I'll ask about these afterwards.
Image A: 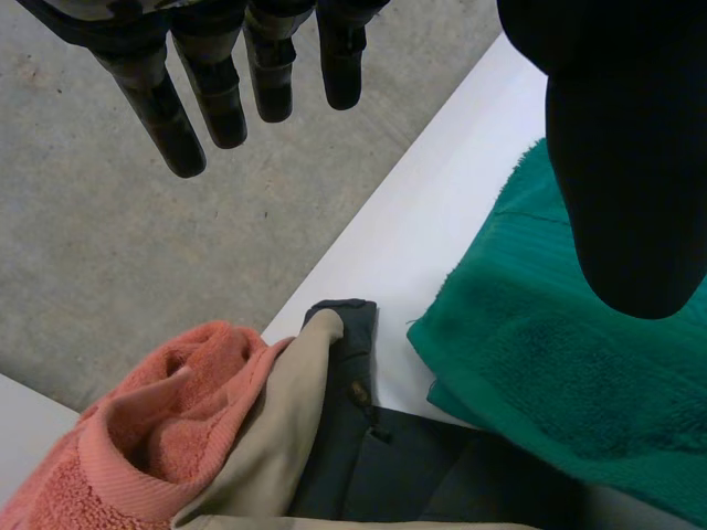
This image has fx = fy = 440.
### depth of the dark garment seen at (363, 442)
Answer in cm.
21.7

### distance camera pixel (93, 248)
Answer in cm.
54.5

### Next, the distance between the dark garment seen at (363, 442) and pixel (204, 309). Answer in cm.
43.7

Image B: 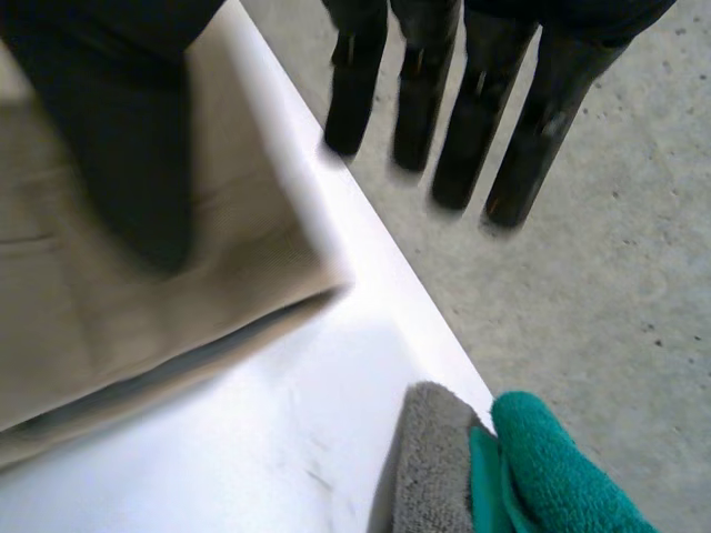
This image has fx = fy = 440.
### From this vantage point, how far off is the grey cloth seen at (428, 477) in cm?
22.4

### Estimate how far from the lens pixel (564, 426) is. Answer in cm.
58.4

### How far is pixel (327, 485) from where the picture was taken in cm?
21.0

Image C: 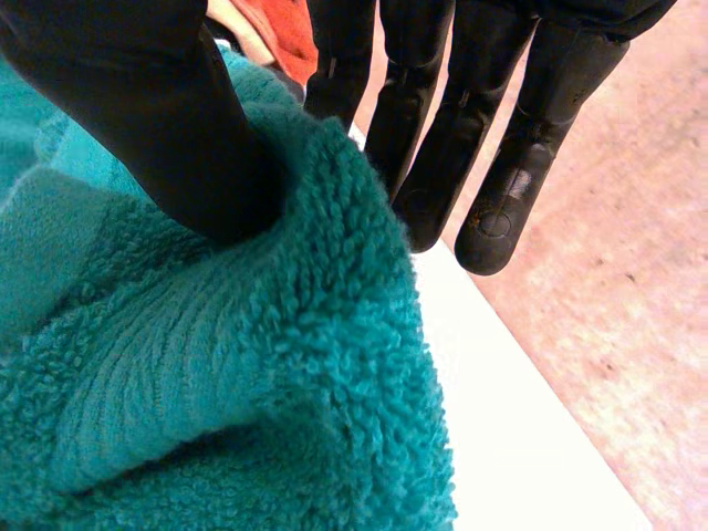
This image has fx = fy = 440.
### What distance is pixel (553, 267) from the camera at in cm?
59.9

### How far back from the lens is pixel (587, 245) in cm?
57.5

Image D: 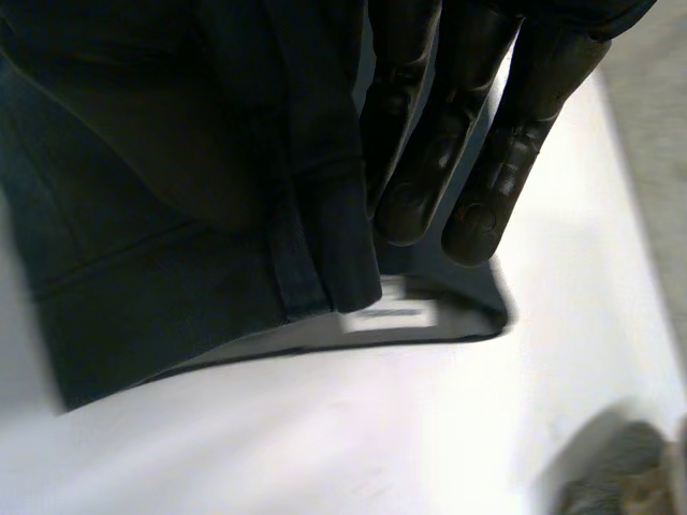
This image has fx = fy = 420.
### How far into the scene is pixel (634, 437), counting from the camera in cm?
39.7

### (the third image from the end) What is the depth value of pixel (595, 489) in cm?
19.8

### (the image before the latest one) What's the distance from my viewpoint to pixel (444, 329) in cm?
46.1

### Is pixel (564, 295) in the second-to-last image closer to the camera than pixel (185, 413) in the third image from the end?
no

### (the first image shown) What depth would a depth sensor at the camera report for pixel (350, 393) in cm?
25.6

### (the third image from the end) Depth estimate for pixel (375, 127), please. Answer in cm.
54.1

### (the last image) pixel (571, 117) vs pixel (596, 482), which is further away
pixel (571, 117)

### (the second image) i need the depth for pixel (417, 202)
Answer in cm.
55.4

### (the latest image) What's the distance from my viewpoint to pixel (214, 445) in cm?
17.9

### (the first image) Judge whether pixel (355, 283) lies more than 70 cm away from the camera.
no

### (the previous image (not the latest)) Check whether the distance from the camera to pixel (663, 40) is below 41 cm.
no

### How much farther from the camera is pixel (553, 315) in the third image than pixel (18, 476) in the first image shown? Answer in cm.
16.8

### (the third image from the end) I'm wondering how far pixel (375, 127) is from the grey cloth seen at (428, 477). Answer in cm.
42.2

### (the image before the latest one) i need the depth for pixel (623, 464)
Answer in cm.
54.3

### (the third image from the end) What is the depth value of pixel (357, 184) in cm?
56.6

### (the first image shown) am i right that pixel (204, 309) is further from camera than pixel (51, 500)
yes

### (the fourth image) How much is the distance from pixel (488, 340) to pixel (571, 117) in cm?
33.7

